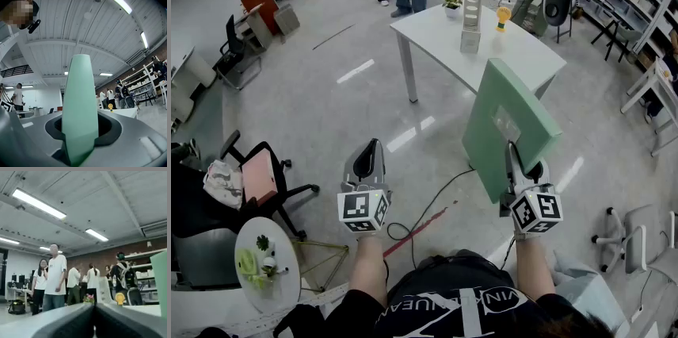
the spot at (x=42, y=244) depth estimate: 5.09 m
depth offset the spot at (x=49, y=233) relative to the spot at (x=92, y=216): 1.13 m
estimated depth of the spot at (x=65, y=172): 1.74 m
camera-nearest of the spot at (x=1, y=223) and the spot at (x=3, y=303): The spot at (x=1, y=223)
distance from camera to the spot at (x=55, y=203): 2.58 m
